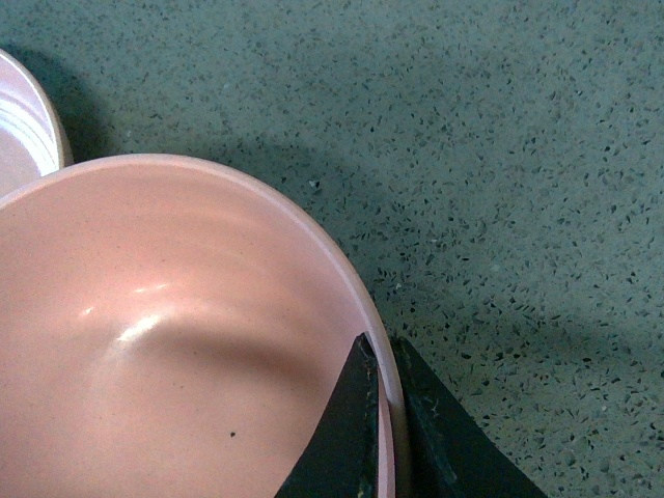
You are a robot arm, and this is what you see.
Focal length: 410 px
Say the depth of the bowl located at column 157, row 332. In cm, please. A rough figure will do.
Approximately 14 cm.
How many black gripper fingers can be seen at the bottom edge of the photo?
Two fingers.
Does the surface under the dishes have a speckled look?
Yes, the surface is covered in small speckles.
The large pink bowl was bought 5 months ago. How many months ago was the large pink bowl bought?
The large pink bowl was bought 5 months ago.
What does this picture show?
A black gripper is at the rim of a pink bowl on a speckled grey-green surface, with part of another pale pink dish at the left edge.
Range to the point at column 592, row 59? In cm, please. A rough figure will do.
Approximately 16 cm.
